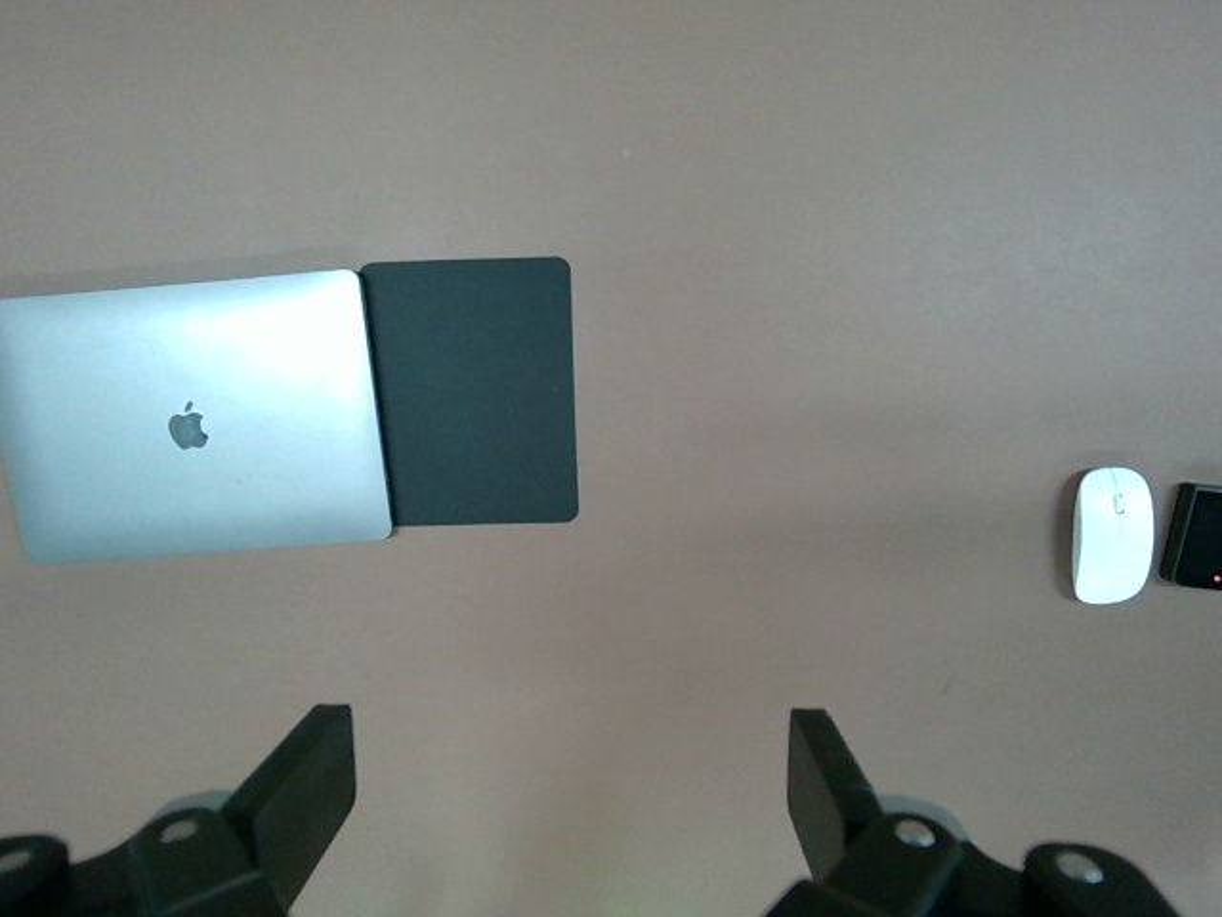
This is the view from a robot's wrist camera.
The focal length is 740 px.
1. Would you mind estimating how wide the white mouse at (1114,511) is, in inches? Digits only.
2.4
